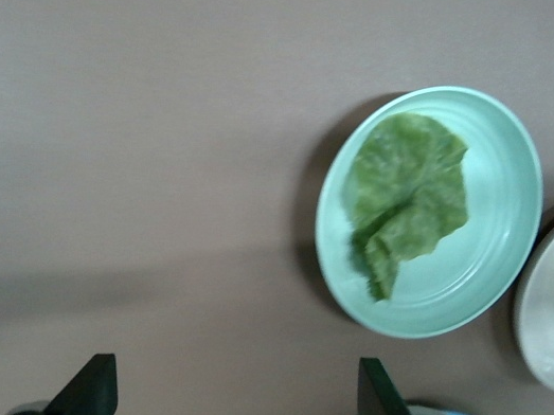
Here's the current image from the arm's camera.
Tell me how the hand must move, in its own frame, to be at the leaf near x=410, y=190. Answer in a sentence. Move 12.2 cm right, 7.3 cm up and 15.7 cm forward.
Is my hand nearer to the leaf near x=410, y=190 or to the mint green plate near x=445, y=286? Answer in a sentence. Closest is the leaf.
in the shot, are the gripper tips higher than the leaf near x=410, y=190 No.
